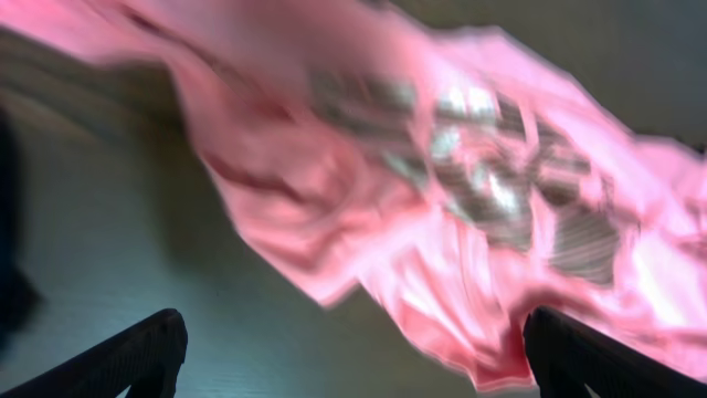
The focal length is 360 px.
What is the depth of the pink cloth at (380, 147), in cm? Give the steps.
True span ≈ 19.0 cm
Endpoints: (294, 284), (454, 33)
Apparent span = √((454 - 294)² + (284 - 33)²) = 298 px
Distance from the camera = focal length · true span / apparent span = 360 · 19.0 / 298 = 23.0 cm
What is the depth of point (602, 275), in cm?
29.4
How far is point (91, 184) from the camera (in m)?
0.161
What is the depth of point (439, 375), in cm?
23.5
